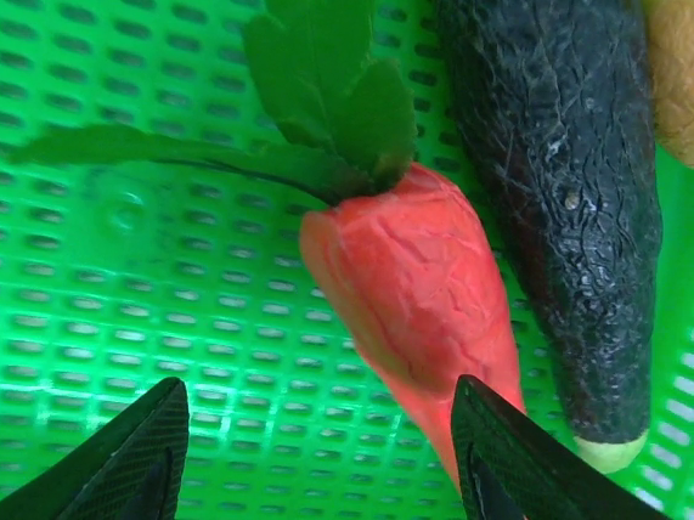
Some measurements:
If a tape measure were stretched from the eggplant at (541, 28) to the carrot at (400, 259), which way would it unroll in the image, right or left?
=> left
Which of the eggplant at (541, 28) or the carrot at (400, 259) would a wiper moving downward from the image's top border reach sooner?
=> the eggplant
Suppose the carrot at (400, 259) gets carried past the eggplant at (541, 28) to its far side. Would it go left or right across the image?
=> right
